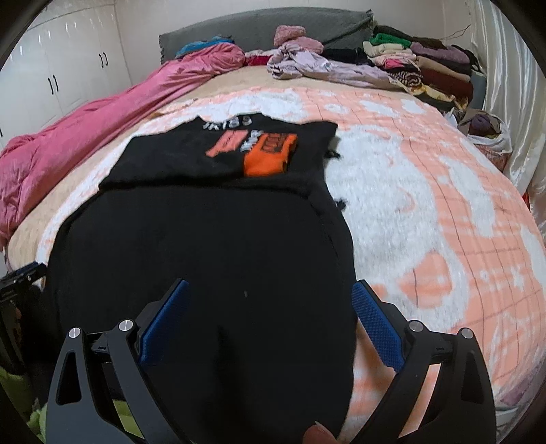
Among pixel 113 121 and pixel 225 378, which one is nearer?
pixel 225 378

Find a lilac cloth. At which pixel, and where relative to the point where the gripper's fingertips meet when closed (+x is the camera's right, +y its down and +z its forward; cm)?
(324, 66), offset (24.4, -77.1, 61.6)

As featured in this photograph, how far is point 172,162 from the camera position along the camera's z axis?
0.873 feet

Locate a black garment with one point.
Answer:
(211, 246)

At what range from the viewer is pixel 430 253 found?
153mm

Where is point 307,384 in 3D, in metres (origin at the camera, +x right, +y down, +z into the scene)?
(0.022, 0.100, 0.101)

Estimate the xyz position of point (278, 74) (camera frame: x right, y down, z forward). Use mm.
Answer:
(31, -661, 754)

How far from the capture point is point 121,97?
588 mm

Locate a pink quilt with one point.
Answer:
(85, 137)

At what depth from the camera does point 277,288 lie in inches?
5.86

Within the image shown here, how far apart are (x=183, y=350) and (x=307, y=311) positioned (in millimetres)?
96

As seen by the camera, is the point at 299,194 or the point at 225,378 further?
the point at 299,194

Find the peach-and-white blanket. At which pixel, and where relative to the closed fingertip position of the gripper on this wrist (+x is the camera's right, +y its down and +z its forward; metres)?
[426, 212], offset (0.167, -0.050, 0.052)

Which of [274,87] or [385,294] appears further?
[274,87]

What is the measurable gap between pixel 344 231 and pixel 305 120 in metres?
0.288

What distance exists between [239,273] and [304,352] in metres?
0.078

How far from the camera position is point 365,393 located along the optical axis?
0.095 metres

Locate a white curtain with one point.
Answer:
(504, 85)

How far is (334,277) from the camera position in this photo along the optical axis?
0.146 metres

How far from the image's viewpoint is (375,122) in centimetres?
35.6

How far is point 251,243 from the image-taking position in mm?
178

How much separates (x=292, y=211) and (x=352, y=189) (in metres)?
0.078
